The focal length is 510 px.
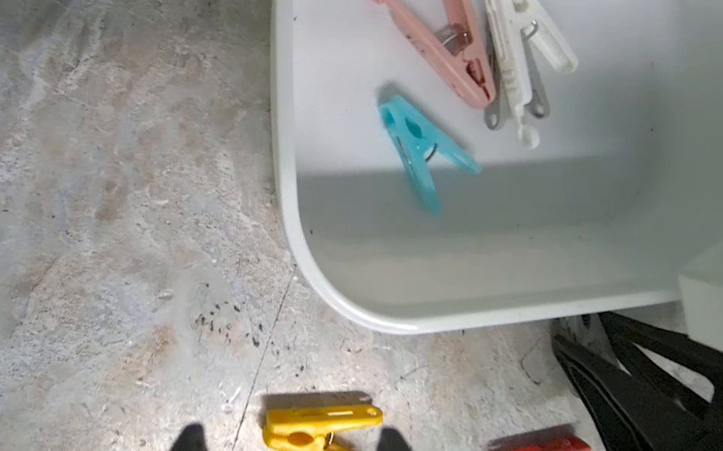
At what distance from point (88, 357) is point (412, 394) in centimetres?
15.7

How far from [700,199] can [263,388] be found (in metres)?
0.25

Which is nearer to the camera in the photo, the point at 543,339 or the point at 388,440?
the point at 388,440

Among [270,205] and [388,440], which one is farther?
[270,205]

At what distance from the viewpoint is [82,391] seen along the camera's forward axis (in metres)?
0.21

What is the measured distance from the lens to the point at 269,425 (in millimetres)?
240

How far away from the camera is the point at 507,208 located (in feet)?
0.91

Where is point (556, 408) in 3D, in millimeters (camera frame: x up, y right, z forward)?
(-92, 104, 311)

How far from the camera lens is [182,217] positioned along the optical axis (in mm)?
217

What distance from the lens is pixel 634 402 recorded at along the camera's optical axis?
25.6 centimetres

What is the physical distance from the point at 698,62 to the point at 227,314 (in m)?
0.28

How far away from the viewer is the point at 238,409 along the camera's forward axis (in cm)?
24.2

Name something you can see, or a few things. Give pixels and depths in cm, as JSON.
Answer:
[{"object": "teal clothespin", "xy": [411, 138], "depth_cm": 24.0}, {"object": "pink clothespin", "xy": [474, 71], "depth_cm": 24.9}, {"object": "white clothespin", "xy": [509, 25], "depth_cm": 24.3}]

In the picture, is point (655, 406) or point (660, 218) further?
point (660, 218)

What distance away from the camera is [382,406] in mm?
270

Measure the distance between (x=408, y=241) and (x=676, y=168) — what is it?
164 mm

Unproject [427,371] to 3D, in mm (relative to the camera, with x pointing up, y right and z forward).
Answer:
(-68, 31, 277)

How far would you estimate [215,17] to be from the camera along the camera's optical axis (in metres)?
0.21
